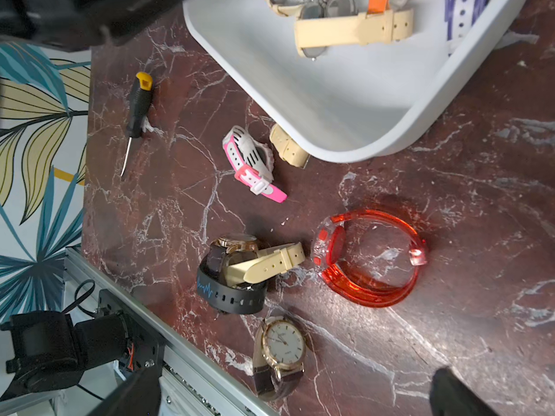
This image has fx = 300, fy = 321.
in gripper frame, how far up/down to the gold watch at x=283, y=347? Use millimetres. 118 mm down
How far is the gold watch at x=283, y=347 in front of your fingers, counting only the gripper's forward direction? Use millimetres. approximately 114 mm
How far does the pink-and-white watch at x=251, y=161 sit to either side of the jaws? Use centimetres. 3.5 cm left
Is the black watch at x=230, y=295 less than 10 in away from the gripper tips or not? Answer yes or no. yes
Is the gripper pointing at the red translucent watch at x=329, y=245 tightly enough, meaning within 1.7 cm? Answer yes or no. no
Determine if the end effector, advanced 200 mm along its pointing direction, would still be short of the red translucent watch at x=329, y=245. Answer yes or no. no
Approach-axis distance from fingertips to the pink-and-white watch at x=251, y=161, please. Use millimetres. approximately 190 mm
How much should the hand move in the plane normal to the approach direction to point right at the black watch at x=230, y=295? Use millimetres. 49 mm left and 77 mm down
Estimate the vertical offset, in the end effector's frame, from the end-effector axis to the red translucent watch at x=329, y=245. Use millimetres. 27 mm down
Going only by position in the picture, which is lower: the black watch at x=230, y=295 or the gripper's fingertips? the gripper's fingertips
